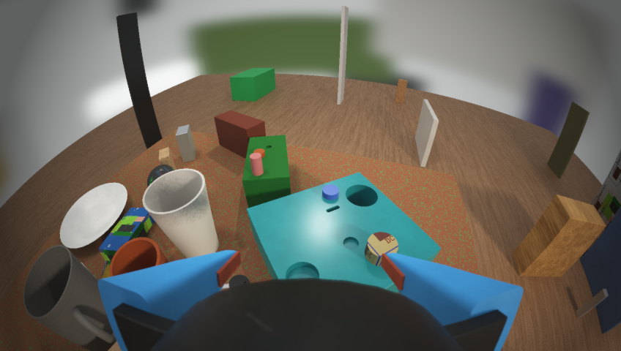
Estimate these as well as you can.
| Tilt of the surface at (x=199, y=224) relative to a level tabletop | 83° |
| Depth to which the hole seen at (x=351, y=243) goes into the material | 0.5 cm |
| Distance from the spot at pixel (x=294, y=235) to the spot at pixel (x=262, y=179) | 10.8 cm |
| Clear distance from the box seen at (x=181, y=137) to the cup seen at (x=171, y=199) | 22.1 cm |
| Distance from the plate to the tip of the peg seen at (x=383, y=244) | 1.7 cm |
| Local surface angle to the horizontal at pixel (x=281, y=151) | 0° |
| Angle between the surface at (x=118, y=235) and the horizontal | 11° |
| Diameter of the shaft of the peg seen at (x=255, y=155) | 1.7 cm |
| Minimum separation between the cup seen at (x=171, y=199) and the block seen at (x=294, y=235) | 4.8 cm |
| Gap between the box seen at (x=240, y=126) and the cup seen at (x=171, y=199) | 19.0 cm |
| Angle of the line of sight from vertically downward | 53° |
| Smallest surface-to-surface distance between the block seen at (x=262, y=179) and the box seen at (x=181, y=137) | 15.8 cm |
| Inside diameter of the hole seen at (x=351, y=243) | 1.8 cm |
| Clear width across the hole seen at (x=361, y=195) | 4.6 cm |
